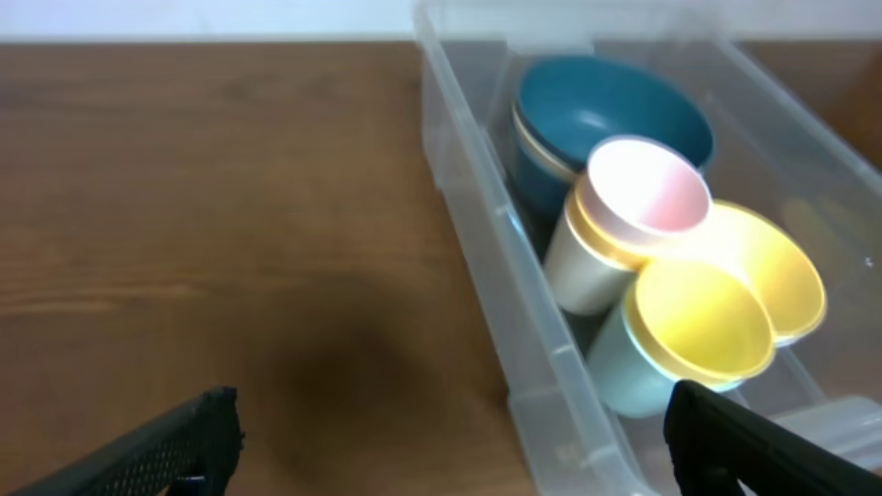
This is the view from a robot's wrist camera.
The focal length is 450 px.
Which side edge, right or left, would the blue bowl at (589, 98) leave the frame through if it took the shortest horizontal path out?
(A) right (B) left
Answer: (A) right
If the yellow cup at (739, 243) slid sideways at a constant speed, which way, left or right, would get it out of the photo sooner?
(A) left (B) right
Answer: (B) right
